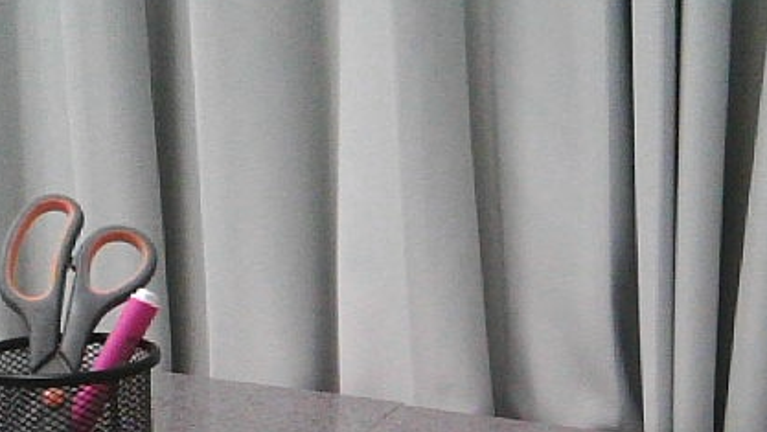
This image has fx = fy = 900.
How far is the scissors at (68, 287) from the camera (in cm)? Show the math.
Real size ≈ 6.8 cm
Edge pixels: (7, 238), (103, 315)
Apparent size = √((103 - 7)² + (315 - 238)²) = 123 px
Depth = focal length · real size / apparent size = 900 · 6.8 / 123 = 49.8 cm
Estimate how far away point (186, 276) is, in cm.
78.7
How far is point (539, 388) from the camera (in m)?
0.731
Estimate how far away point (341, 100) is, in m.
0.694
